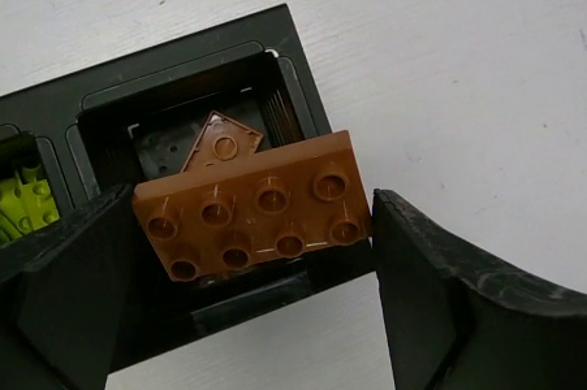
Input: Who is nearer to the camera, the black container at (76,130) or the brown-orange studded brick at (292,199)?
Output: The brown-orange studded brick
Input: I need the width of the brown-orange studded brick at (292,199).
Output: 0.031 metres
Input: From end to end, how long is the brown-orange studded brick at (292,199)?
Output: 0.060 metres
